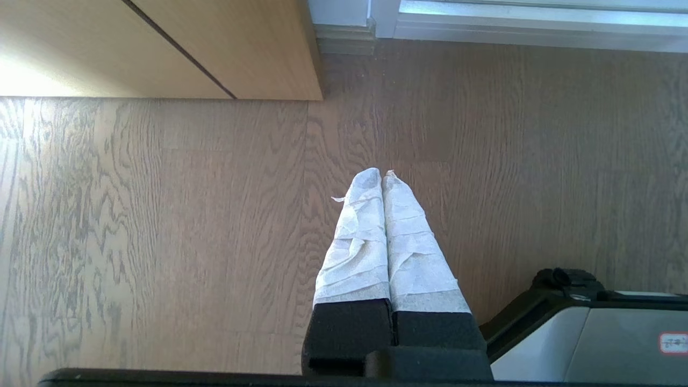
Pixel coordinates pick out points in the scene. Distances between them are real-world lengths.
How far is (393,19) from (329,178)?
0.965 feet

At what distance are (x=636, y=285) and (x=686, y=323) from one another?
30.7 cm

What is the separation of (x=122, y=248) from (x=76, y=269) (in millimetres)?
104

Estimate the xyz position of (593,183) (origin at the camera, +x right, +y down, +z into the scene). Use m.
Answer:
(0.460, -0.026, 0.636)

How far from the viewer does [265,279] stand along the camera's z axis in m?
0.648

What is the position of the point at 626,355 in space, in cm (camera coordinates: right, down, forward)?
(30.8, 17.3, 37.5)

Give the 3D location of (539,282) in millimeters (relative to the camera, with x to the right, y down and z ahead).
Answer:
(327, 143, 575)

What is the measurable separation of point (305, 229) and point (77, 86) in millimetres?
453

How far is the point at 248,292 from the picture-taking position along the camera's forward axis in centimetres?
64.9

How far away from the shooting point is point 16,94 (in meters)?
0.636

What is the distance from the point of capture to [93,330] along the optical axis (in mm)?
660

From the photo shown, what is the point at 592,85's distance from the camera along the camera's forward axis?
638 mm

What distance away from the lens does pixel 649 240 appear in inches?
24.87

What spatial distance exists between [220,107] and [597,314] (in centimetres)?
64.7

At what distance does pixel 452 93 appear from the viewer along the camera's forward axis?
0.644m

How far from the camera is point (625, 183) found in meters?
0.634

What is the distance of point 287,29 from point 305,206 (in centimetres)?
33.7

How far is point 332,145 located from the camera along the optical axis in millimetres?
649
